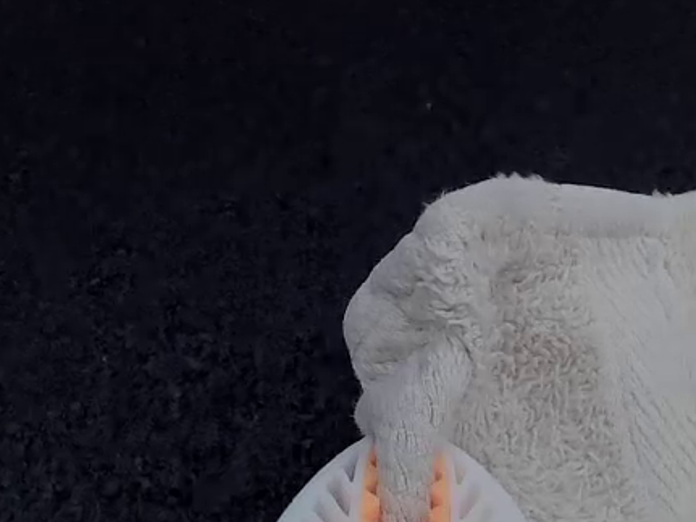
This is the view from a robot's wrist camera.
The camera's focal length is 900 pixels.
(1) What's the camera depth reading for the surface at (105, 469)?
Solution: Roughly 5.2 in.
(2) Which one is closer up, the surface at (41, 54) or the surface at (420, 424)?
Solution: The surface at (420, 424) is in front.
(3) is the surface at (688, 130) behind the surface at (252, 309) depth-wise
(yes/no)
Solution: yes
